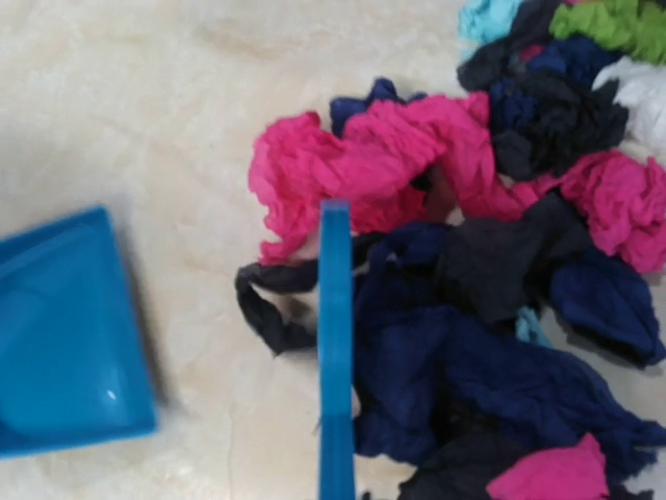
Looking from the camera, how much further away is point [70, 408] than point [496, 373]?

Roughly 5.9 centimeters farther from the camera.

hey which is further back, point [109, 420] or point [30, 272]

Looks like point [30, 272].

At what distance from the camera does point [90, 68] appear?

Its depth is about 34.9 centimeters.

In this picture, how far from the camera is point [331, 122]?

25.7 centimeters.

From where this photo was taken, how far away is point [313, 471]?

I'd say 22.2 centimeters.

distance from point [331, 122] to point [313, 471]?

Close to 16.3 centimeters.

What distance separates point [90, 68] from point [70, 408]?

Straight line: 23.8 centimeters.

